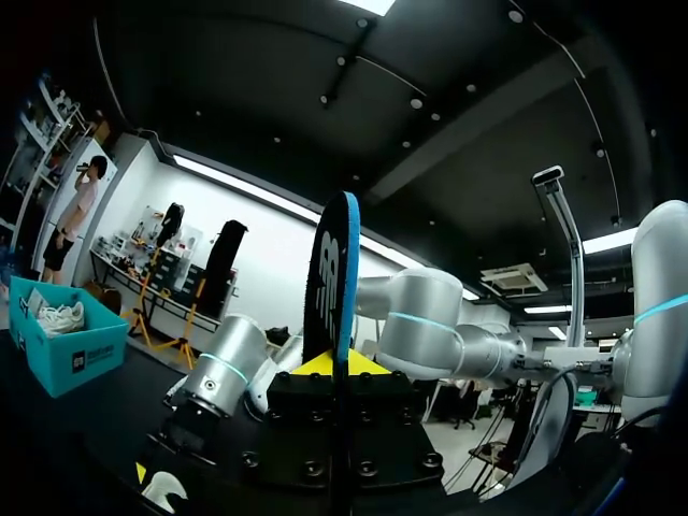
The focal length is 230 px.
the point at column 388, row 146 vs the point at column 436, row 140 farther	The point at column 388, row 146
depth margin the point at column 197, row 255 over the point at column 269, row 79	0.87 metres
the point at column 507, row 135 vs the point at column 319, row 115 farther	The point at column 319, row 115
